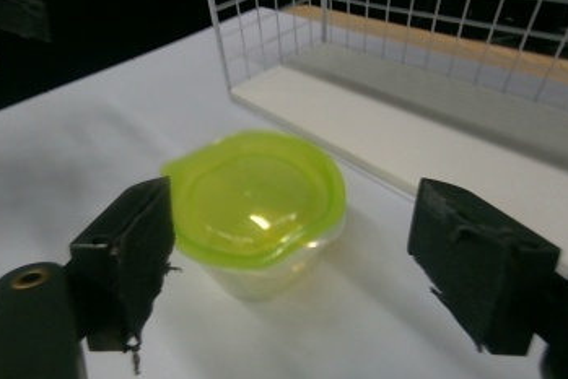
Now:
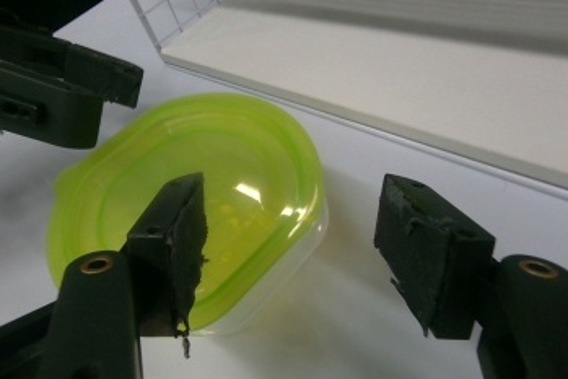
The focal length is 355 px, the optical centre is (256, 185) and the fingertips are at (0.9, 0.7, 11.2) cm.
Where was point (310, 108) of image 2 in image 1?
[340, 157]
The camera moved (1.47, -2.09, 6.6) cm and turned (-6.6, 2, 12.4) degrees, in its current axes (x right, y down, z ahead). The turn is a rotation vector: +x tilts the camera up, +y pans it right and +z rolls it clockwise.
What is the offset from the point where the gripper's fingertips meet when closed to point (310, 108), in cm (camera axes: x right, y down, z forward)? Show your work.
Match in image 1: (340, 157)
Lens distortion: small
With the camera's turn undone = (340, 157) rotated by (6.6, -2, -12.4) degrees = (316, 100)
Disparity in y = 100 - 108 = -8 px, too small to triangulate
Depth by eye ~ 22.8 cm
Right of the camera = (x - centre x) * depth / focal length = (310 - 256) * 22.8 / 355 = 3.5 cm
Down from the camera = (y - centre y) * depth / focal length = (108 - 185) * 22.8 / 355 = -4.9 cm
Offset = (right, down, depth) - fingertips = (3.5, -4.9, 22.8) - (0.9, 0.7, 11.2) = (2.6, -5.6, 11.6) cm
Would the fingertips close on that exact spot? no
